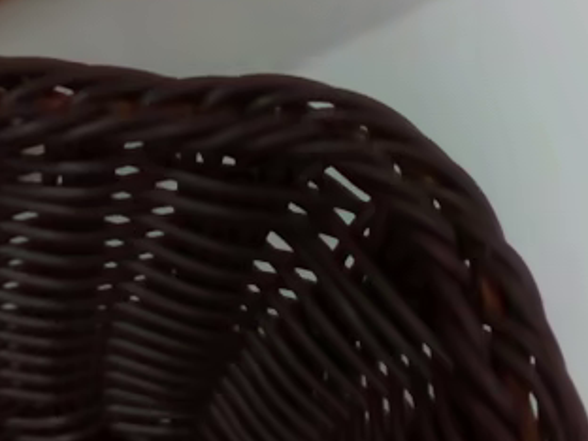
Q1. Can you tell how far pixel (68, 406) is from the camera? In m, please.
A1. Pixel (68, 406) sits about 0.242 metres away.

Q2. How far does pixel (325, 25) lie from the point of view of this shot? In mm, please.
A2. Maybe 315 millimetres.

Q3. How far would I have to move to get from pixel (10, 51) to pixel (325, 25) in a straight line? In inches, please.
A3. That's roughly 3.4 inches.

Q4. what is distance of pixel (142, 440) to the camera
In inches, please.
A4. About 9.9 inches from the camera.

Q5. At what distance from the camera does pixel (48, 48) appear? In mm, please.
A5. Roughly 289 millimetres from the viewpoint.

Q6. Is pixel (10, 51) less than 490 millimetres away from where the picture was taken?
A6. yes

